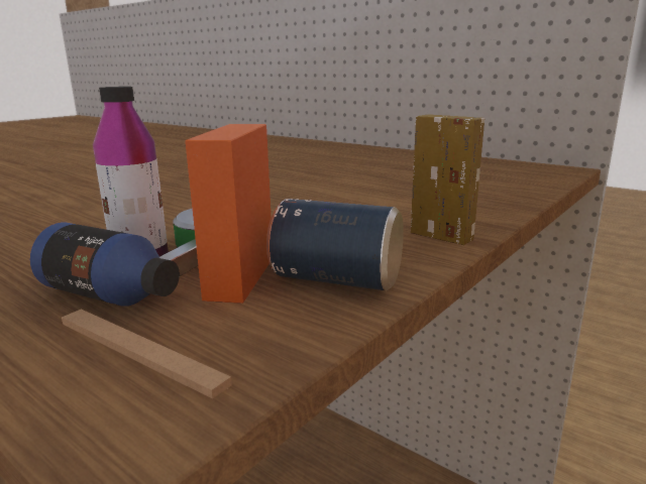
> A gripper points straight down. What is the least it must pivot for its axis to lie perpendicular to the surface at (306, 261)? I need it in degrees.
80°
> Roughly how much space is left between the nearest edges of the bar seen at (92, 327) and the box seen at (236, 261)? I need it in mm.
73 millimetres
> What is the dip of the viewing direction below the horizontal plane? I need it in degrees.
20°
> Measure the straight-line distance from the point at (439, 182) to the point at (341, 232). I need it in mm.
184 millimetres
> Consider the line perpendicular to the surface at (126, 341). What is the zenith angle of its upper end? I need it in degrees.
1°
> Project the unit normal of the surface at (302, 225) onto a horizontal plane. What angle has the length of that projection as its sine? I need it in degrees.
50°
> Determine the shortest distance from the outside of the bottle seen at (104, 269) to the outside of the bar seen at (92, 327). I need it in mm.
13 millimetres
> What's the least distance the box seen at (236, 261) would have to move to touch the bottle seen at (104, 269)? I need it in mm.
16 millimetres
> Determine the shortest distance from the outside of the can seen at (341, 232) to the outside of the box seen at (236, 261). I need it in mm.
13 millimetres
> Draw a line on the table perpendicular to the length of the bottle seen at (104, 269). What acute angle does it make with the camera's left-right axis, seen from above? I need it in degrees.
63°
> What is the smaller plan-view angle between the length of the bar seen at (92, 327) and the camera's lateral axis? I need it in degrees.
35°
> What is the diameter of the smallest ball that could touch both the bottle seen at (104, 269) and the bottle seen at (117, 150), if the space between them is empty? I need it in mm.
25 millimetres
